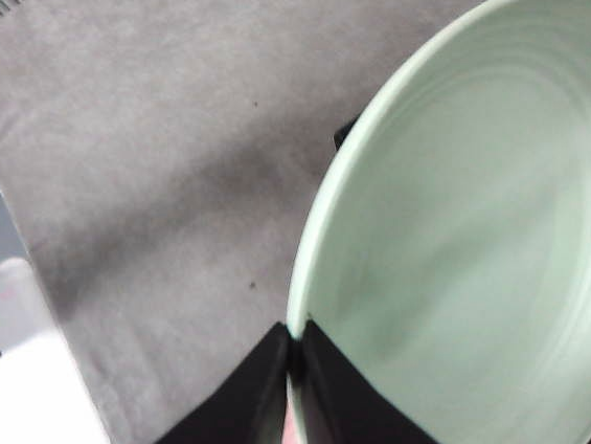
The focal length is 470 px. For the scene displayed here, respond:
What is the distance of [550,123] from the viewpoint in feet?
0.566

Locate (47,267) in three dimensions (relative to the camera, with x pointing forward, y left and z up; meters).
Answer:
(0.430, 0.226, -0.042)

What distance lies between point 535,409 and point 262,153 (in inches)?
12.01

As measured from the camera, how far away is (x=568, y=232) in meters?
0.196

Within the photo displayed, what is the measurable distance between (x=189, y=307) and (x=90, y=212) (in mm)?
146

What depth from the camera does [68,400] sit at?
0.374 meters

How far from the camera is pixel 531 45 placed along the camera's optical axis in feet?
0.476

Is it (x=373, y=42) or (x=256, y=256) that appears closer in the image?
(x=256, y=256)

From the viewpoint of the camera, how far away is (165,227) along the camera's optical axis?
421 millimetres

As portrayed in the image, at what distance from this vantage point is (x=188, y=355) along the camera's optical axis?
1.212 ft

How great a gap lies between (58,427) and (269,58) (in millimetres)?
376

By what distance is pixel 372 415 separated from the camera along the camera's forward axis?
7.8 centimetres

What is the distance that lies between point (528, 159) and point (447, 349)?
0.076 metres

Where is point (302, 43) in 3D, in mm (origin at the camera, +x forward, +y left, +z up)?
(471, -7, 177)

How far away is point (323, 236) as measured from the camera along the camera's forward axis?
4.24 inches

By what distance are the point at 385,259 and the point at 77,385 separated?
1.068ft

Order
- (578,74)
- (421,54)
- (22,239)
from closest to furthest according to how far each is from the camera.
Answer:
(421,54) < (578,74) < (22,239)

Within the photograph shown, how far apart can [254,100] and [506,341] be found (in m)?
0.338

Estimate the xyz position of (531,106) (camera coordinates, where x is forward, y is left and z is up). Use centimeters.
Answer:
(16.3, -8.1, 4.0)

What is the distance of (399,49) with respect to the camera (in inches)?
17.40

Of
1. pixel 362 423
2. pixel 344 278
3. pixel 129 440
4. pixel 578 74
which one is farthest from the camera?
pixel 129 440

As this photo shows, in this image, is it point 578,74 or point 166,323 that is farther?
point 166,323

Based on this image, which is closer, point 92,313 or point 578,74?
point 578,74
